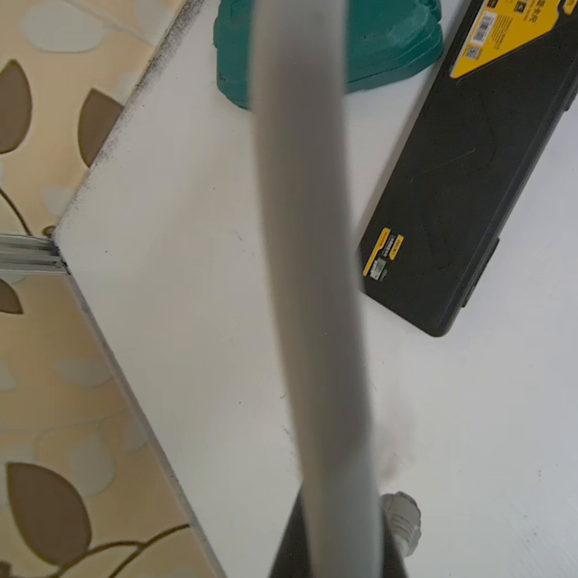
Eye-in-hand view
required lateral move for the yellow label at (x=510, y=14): right
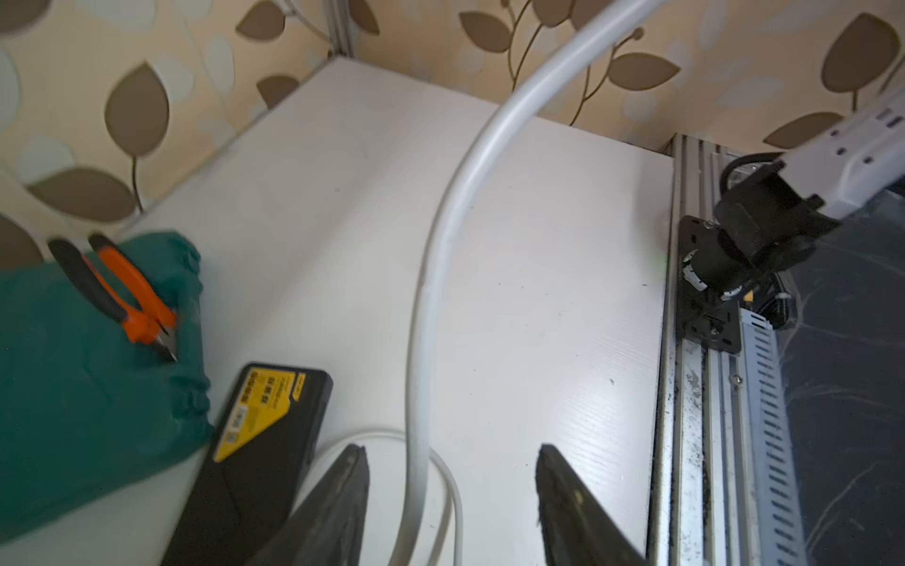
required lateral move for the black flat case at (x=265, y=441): left
